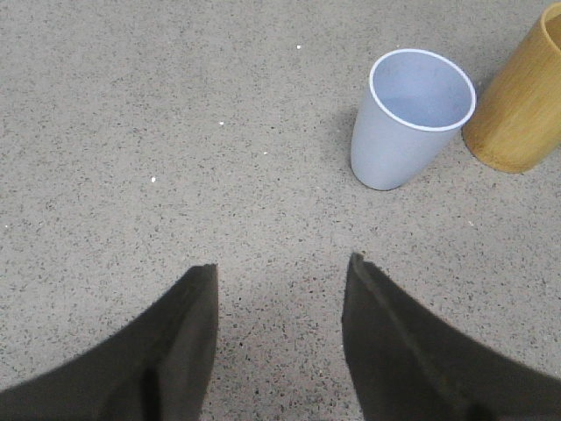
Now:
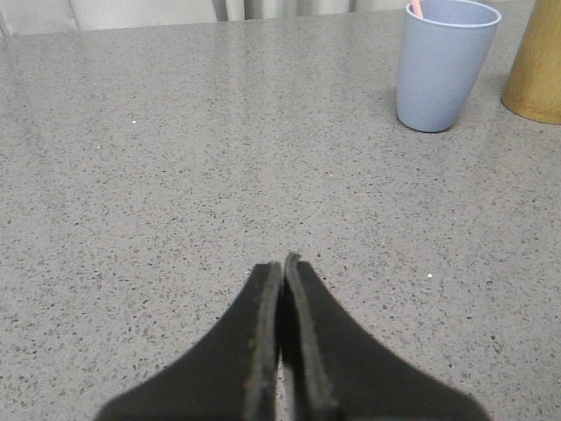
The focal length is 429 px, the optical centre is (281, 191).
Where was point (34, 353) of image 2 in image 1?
out of view
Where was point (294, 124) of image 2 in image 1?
[237, 177]
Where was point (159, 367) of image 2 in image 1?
out of view
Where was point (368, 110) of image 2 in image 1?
[320, 148]
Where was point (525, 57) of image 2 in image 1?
[494, 104]
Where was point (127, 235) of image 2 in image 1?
hidden
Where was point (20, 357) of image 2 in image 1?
out of view
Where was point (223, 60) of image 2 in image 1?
[153, 47]
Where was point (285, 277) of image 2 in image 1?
on the gripper
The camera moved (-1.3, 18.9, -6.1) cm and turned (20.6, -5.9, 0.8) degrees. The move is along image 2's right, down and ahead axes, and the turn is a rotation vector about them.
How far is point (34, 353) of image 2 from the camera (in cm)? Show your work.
Match in image 1: out of view, so can't triangulate
Estimated depth: about 23.3 cm
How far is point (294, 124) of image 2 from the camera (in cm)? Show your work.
Match in image 1: (237, 177)
Lens distortion: small
Corrected for the turn = (237, 177) rotated by (-20.6, 5.9, -0.8) degrees = (282, 337)
Parallax in y = 337 - 124 = 213 px
Pixels from centre = 337 - 191 = 146 px
Depth = (focal length * move down - pixels from centre * move ahead) / parallax = (429 * 18.9 - 146 * (-6.1)) / 213 = (8108.1 - (-890.6)) / 213 = 8998.7 / 213 = 42.2 cm
